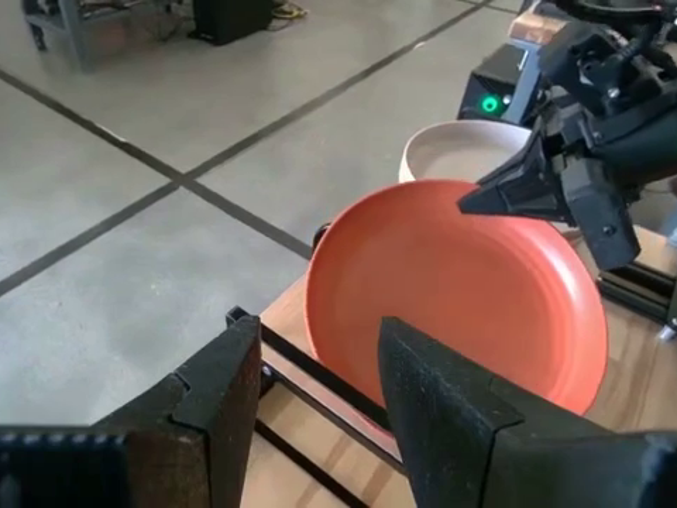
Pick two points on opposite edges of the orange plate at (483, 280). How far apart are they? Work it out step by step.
True span: about 20.4 cm
Opposite edges: (308, 285), (599, 302)
Span in pixels = sqrt((599 - 308)^2 + (302 - 285)^2) = 291 px
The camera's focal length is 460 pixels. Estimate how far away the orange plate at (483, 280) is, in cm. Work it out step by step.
Depth = focal length * true span / span in pixels = 460 * 20.4 / 291 = 32.2 cm
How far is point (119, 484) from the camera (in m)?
0.036
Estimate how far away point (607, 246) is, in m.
0.240
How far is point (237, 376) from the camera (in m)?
0.074
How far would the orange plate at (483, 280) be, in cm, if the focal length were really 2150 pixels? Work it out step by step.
Depth = focal length * true span / span in pixels = 2150 * 20.4 / 291 = 150.7 cm
